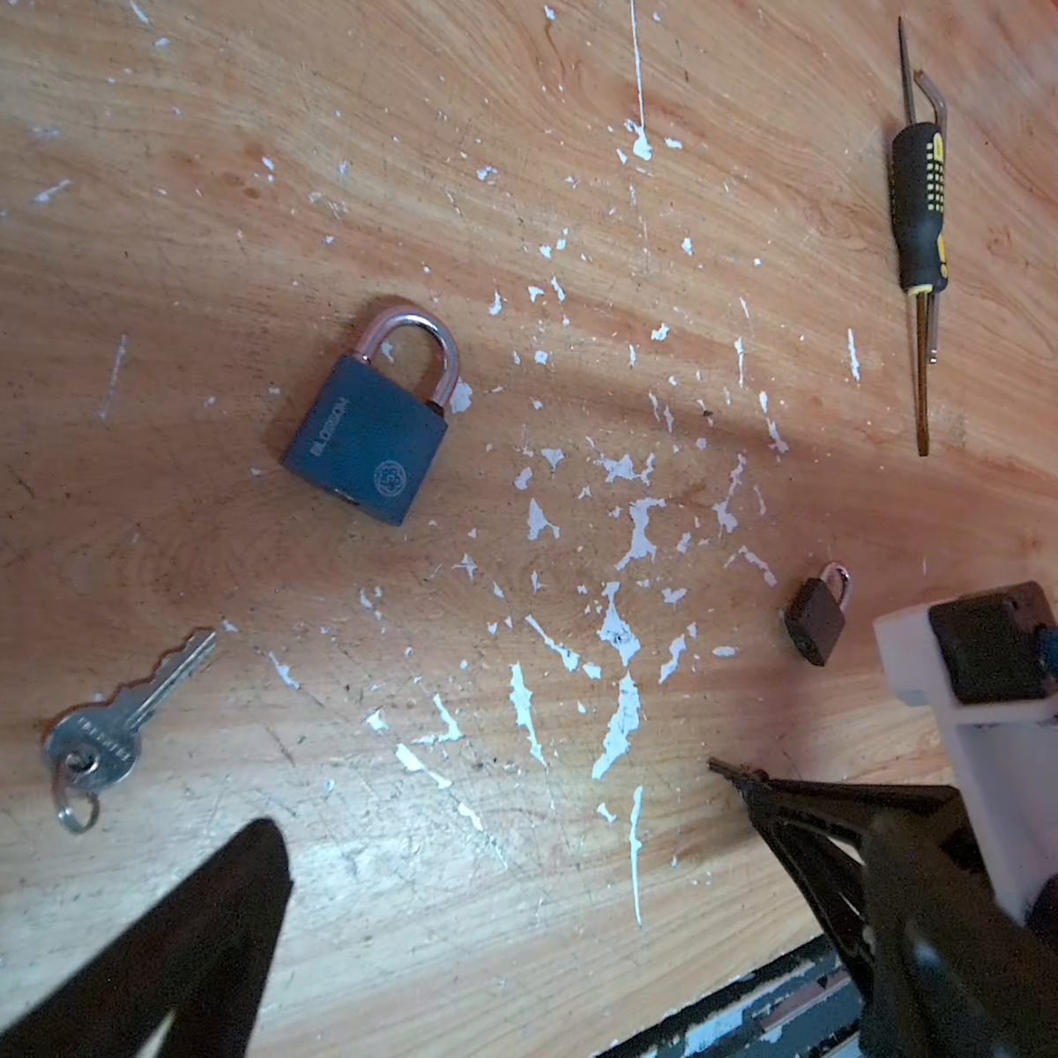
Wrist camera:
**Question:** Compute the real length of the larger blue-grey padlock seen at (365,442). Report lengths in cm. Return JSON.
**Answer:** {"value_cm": 6}

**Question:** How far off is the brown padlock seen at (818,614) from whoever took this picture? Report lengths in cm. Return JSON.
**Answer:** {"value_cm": 30}

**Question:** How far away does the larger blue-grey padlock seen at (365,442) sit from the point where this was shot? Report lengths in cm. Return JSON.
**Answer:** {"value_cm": 17}

